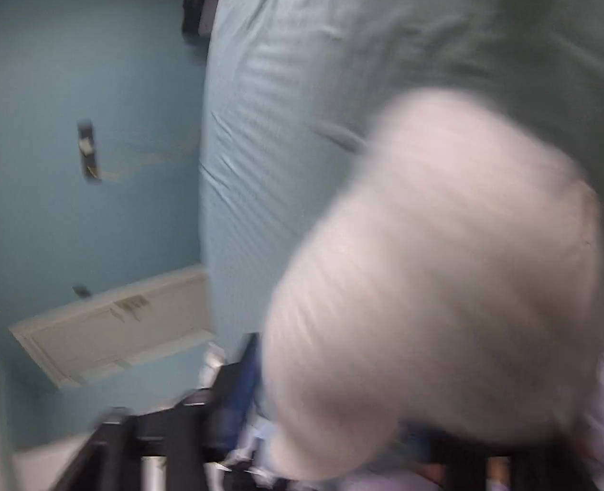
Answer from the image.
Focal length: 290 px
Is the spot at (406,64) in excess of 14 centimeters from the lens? yes
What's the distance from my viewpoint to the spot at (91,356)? 198.8 centimeters
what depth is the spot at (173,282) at 212.5 centimeters
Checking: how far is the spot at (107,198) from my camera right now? 149.8 centimeters
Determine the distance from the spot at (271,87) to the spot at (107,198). 162.6 centimeters
